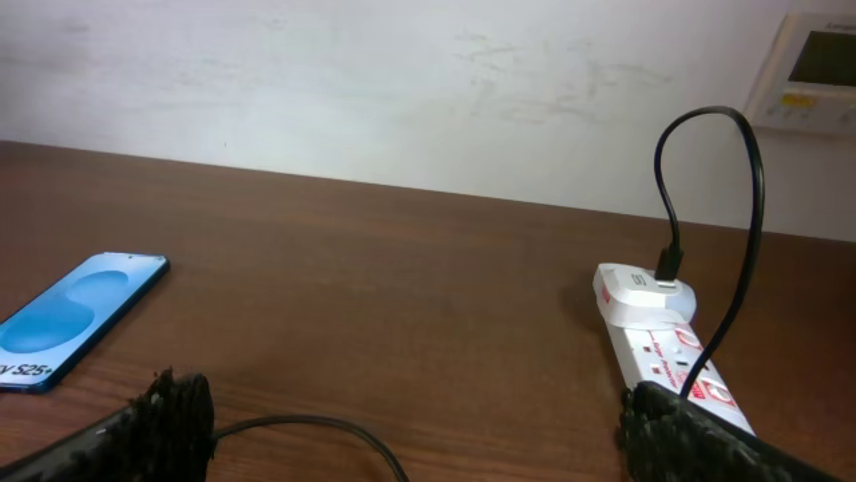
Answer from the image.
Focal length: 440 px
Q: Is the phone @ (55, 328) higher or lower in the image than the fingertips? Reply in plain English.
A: The phone @ (55, 328) is higher in the image.
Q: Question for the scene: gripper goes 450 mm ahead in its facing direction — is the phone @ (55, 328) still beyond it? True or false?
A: False.
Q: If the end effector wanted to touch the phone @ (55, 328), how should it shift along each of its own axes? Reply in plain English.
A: In gripper coordinates, the offset from the fingertips to the phone @ (55, 328) is 279 mm left, 124 mm down and 193 mm forward.
